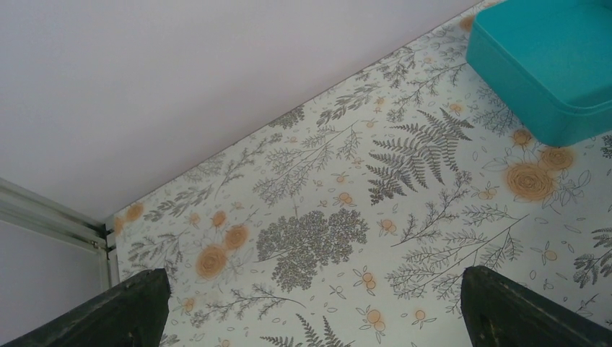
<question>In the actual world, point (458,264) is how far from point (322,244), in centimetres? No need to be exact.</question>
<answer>That's roughly 14 centimetres.</answer>
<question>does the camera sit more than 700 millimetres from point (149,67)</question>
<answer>No</answer>
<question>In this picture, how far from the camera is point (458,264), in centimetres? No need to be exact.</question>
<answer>Roughly 30 centimetres.</answer>
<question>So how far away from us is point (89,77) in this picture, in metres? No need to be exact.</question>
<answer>I'd say 0.33 metres.</answer>
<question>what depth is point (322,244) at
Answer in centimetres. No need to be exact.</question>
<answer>Somewhere near 35 centimetres.</answer>
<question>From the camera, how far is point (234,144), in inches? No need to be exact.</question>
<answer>It's roughly 18 inches from the lens.</answer>
